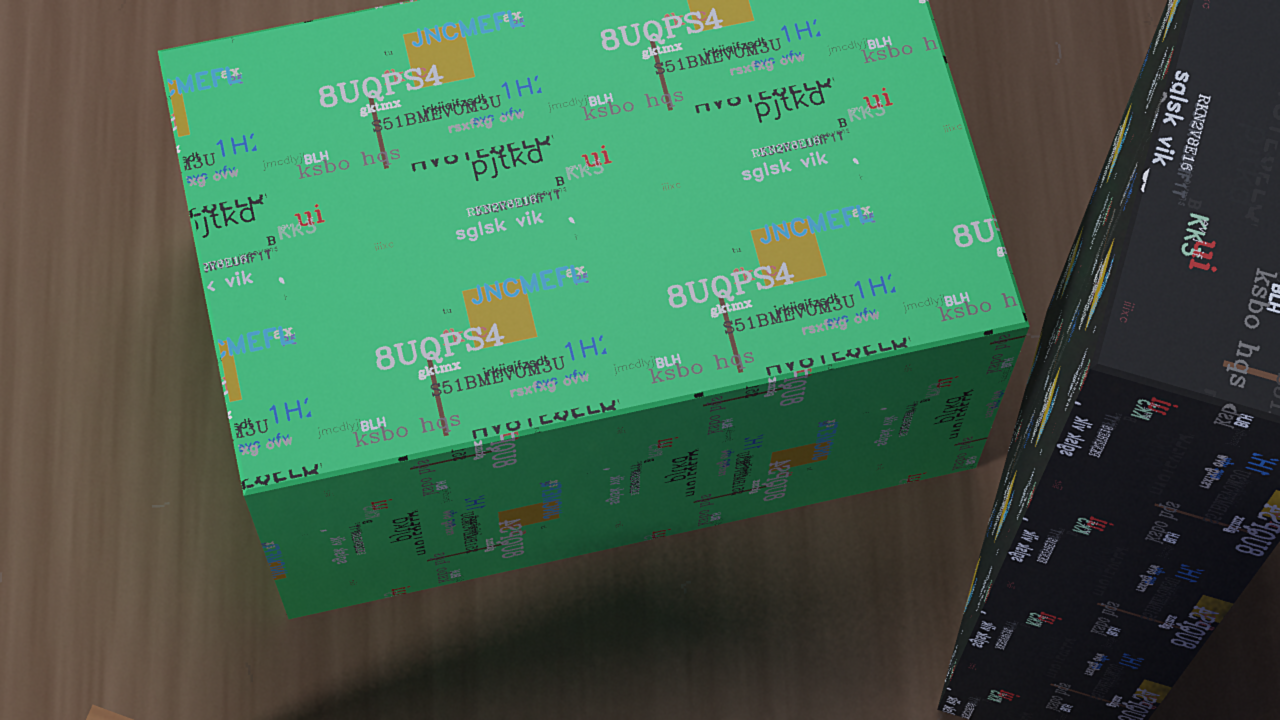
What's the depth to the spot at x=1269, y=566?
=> 598 millimeters.
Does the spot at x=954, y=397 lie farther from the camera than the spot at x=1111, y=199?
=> Yep.
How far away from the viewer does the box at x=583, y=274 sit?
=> 531 millimeters.
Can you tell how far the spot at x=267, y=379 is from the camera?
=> 522 millimeters.
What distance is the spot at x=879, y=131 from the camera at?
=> 543 millimeters.
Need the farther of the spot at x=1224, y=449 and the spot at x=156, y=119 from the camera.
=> The spot at x=156, y=119.
